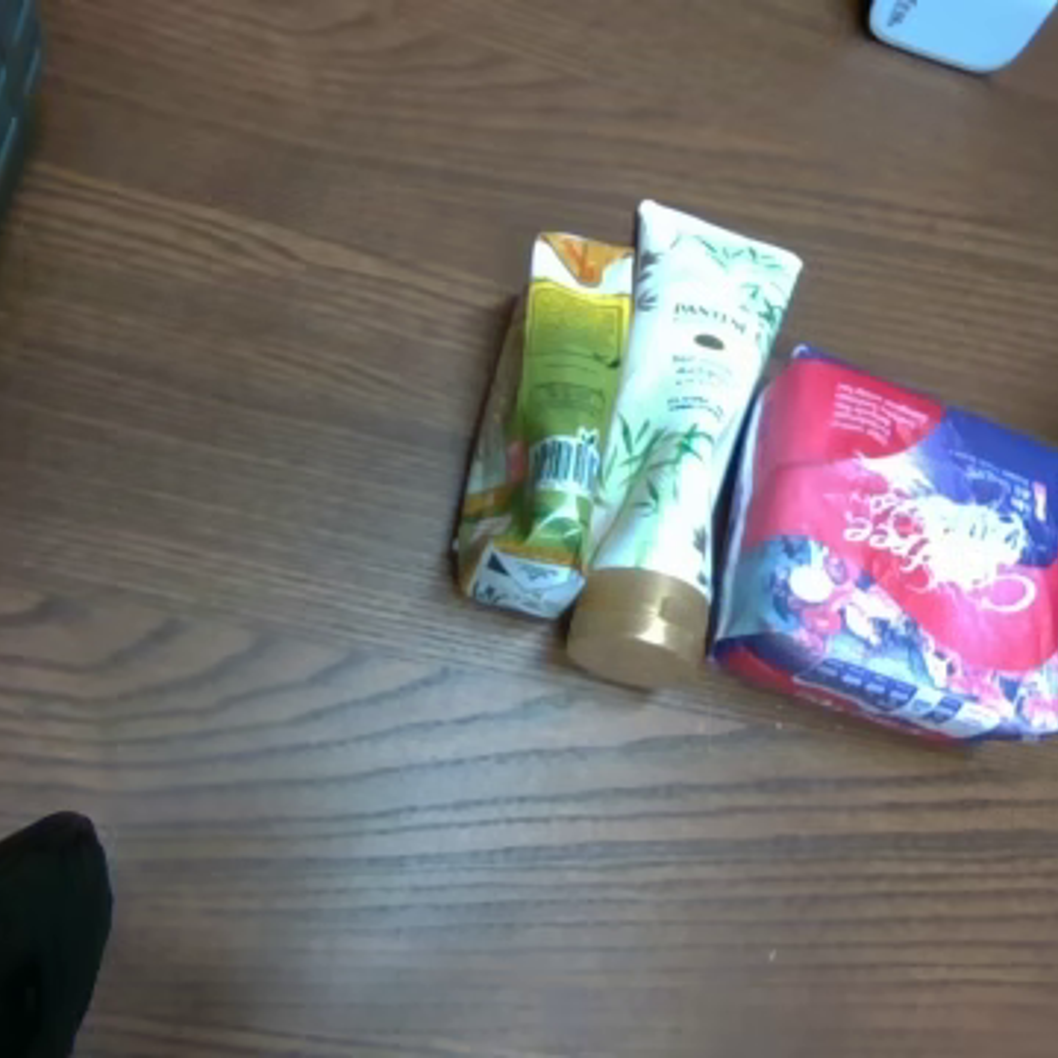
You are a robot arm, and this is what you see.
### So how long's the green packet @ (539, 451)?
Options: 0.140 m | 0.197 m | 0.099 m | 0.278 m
0.140 m

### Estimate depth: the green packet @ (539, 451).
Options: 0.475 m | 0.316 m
0.316 m

